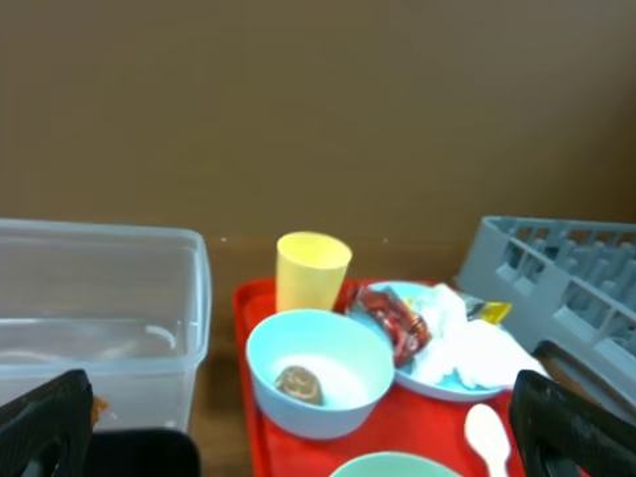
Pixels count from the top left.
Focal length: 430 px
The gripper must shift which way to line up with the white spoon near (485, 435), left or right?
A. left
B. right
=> B
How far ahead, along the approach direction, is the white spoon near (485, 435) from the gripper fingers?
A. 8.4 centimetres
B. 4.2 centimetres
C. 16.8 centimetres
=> C
